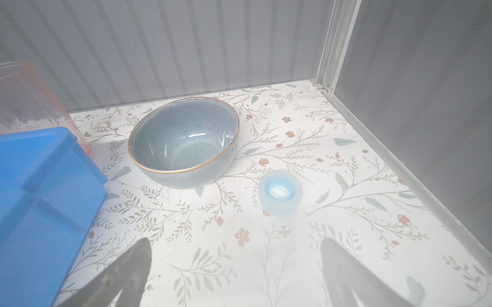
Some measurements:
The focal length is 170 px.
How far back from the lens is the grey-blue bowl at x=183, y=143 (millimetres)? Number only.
285
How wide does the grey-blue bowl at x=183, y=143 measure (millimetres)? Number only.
132
